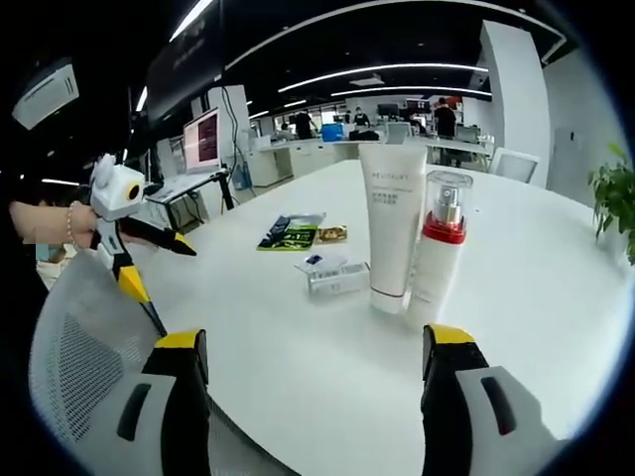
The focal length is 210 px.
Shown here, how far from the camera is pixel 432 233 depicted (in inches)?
5.86

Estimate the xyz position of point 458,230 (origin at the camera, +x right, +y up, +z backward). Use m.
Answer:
(0.113, 0.006, -0.137)

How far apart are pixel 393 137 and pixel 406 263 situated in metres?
2.340

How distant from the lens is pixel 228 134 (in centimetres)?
391.3

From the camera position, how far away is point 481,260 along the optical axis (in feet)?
0.898

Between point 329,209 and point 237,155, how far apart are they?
153.66 inches

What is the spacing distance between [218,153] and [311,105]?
218.67 inches

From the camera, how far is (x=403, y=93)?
14.297 feet

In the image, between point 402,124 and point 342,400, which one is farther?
point 402,124

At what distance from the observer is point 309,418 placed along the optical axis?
5.40 inches

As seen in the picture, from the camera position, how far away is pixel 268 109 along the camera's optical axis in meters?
4.882

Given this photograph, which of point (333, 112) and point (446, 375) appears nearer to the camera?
point (446, 375)

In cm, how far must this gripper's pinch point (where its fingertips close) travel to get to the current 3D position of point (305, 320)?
13.0

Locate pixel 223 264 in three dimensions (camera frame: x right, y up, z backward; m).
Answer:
(-0.179, -0.050, -0.386)

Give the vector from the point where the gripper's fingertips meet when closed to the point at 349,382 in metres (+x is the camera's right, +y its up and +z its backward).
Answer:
(0.023, -0.084, -0.039)

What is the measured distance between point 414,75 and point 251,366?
20.894ft

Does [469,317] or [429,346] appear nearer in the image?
[429,346]

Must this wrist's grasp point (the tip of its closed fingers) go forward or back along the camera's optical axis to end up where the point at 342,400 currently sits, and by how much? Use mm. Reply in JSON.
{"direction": "forward", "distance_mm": 23}

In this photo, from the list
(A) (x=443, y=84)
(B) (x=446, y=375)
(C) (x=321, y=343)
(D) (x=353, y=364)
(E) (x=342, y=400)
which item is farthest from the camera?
(A) (x=443, y=84)

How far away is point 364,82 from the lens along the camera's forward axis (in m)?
4.413

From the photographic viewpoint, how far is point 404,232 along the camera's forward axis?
0.179 meters

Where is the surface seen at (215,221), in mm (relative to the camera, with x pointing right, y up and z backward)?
(-307, 53, -601)

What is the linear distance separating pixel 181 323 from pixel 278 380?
0.183 m

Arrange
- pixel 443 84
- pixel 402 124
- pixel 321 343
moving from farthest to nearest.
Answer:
pixel 443 84 → pixel 402 124 → pixel 321 343

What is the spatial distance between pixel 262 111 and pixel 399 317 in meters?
6.079

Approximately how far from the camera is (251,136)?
12.527ft

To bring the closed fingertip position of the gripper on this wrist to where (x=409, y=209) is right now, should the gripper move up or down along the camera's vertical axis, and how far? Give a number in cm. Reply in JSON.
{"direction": "up", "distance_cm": 8.0}
